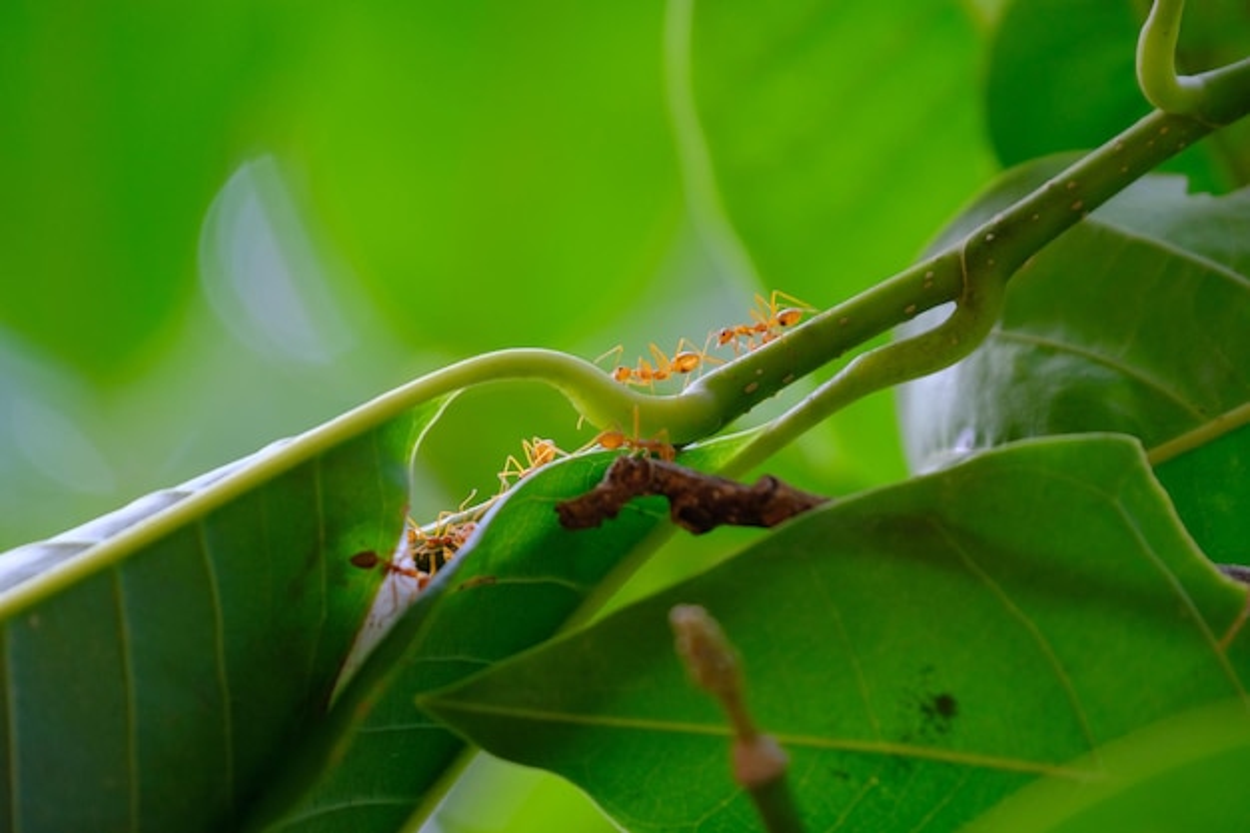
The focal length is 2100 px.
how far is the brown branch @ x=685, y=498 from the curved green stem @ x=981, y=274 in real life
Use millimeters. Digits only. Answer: 31
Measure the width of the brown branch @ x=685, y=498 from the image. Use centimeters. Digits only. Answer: 0.4
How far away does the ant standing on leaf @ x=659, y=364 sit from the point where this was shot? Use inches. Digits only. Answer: 8.7
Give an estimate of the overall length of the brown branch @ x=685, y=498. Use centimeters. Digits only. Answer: 1.9
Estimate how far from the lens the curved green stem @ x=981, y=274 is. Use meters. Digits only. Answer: 0.161
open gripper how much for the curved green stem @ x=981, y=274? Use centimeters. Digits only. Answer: 0.6
